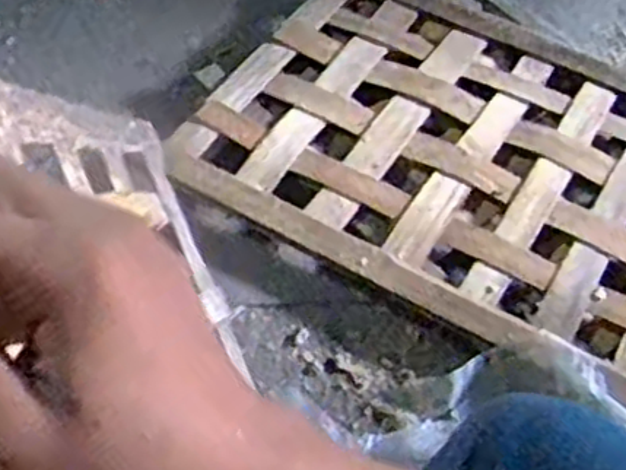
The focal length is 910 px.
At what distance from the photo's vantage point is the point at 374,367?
29.13 inches

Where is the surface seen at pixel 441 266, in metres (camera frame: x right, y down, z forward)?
(0.109, 0.027, 0.768)

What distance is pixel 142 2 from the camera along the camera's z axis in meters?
1.001

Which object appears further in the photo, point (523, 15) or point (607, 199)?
point (523, 15)

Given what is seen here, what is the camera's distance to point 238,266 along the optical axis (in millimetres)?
790

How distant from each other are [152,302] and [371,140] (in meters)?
0.606

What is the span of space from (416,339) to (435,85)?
0.268 metres

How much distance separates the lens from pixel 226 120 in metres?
0.858

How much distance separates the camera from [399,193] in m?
0.803

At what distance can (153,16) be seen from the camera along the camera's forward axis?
99.7cm

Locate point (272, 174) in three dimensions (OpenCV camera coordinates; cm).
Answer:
(-3.6, -5.4, 81.5)

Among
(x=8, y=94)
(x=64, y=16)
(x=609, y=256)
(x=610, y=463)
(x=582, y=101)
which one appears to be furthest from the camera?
(x=64, y=16)

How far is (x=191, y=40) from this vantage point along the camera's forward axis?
39.08 inches

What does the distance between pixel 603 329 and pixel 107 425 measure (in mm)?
565

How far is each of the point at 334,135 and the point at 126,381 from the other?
627 mm

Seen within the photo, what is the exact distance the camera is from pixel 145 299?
24.9 cm

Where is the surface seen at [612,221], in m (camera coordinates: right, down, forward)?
(0.260, -0.012, 0.776)

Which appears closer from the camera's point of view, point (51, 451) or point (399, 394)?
point (51, 451)

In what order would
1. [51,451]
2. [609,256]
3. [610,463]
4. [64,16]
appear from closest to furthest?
[51,451], [610,463], [609,256], [64,16]

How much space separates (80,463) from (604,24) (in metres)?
0.848

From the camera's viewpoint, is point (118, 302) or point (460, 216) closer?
point (118, 302)

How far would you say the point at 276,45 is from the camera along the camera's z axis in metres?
0.902

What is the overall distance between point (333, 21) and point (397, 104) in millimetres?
133
